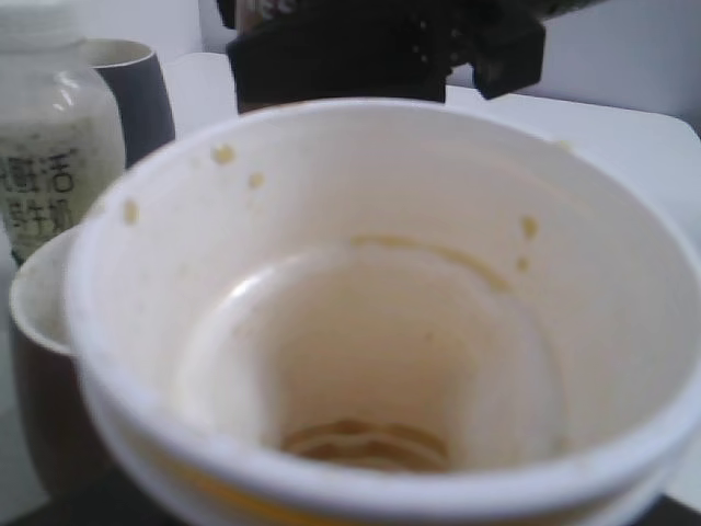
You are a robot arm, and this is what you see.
Input: Depth-wise, which is further back, pixel (597, 66) or pixel (26, 343)?
1) pixel (26, 343)
2) pixel (597, 66)
Output: 2)
Input: i need the depth for pixel (677, 212)
1) 21.9 centimeters
2) 74.7 centimeters
3) 40.4 centimeters
4) 138.1 centimeters
Output: 3)
Input: What depth would a depth sensor at the camera report for pixel (147, 132)?
1) 36.9 centimeters
2) 73.9 centimeters
Output: 1)
Input: How far off is pixel (2, 197) from whoever took this picture?
1) 22.2 centimeters
2) 13.4 centimeters
3) 36.9 centimeters
4) 61.2 centimeters
Output: 1)
Input: how far apart pixel (677, 212) and pixel (597, 66)
1) 15.5 centimeters
2) 9.8 centimeters
3) 24.8 centimeters
Output: 3)
